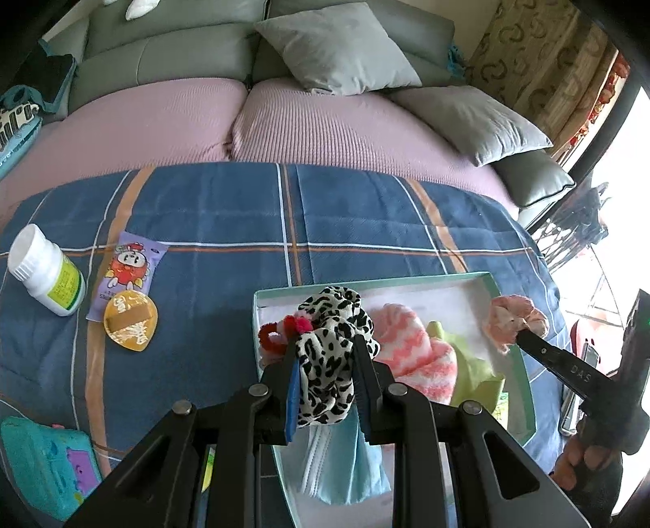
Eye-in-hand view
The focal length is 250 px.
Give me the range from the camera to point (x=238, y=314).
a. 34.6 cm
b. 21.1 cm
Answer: b.
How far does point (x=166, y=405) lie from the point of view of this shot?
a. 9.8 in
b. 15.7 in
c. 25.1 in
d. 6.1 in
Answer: d.
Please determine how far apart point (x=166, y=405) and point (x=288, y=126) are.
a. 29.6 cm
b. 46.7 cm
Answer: b.
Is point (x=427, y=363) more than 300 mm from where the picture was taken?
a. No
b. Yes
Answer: a.
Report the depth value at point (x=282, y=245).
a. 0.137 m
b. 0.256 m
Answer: b.
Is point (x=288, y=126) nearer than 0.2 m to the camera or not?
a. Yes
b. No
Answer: b.
